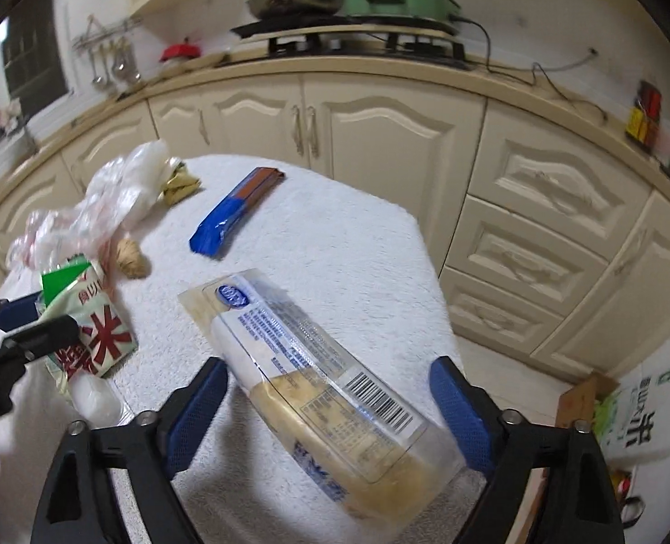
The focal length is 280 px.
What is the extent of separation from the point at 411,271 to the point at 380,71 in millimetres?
481

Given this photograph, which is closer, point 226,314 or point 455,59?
point 226,314

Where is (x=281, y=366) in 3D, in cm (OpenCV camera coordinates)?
(-1.9, 3.4, 9.5)

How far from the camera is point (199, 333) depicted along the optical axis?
132 millimetres

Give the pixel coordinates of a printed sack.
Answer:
(641,420)

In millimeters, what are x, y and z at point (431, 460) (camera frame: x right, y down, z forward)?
(34, 63, 75)

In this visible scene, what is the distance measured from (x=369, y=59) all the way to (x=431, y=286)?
506mm

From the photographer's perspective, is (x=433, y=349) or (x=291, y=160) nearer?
(x=433, y=349)

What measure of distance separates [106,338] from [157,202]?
161 mm

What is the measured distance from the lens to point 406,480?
0.07 metres

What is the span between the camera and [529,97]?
12.58 inches

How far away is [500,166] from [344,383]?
533 millimetres

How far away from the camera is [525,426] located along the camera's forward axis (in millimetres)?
60

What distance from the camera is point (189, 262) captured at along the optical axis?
6.68 inches

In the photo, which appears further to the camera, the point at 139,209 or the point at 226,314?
the point at 139,209

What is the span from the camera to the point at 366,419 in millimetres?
82

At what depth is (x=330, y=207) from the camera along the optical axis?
196mm

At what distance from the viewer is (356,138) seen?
574mm
